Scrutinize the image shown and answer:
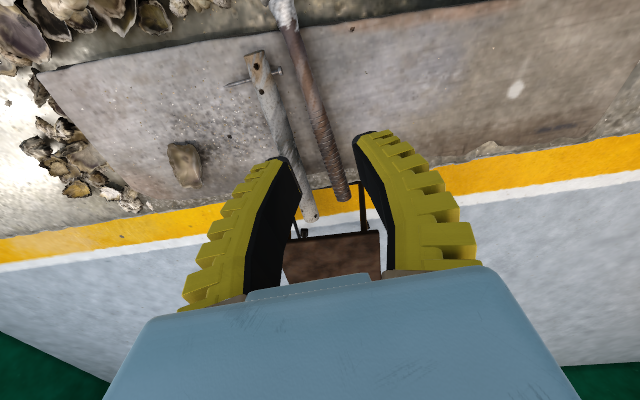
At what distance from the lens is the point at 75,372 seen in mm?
2054

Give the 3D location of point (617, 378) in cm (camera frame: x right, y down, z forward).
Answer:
(218.7, 131.2, 184.5)

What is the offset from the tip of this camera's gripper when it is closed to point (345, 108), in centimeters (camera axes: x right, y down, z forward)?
(2.6, -9.0, 15.1)

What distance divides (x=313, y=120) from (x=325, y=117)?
0.045 ft

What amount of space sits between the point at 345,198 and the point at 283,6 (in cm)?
21.7

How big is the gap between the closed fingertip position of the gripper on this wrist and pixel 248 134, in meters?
0.205

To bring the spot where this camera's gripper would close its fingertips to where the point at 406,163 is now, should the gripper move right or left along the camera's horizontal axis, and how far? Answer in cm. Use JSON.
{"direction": "right", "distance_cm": 3.0}

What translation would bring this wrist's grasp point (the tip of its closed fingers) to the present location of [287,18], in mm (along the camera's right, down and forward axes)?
(-32, -146, 84)

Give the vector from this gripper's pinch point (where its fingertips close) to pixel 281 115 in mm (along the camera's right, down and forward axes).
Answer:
(-45, -77, 136)

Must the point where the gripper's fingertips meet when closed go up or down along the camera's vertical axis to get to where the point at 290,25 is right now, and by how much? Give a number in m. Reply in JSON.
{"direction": "up", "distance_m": 0.143}

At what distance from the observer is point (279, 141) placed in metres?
0.291

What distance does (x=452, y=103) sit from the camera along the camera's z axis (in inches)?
11.24

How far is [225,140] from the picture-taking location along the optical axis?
1.040ft

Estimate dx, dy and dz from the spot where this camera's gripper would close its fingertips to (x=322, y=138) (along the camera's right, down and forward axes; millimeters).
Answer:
(0, -55, 149)

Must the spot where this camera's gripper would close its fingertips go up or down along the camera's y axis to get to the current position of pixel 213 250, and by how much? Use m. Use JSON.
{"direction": "down", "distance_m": 0.034}

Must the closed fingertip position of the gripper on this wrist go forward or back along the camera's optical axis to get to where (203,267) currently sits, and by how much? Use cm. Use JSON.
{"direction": "back", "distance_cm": 4.9}

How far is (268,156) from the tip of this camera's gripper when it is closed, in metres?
0.207

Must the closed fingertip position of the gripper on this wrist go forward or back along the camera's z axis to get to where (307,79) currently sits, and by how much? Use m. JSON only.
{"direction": "forward", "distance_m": 0.115}

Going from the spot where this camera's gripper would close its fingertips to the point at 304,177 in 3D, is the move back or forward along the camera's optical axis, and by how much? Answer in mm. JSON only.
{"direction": "forward", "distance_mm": 188}
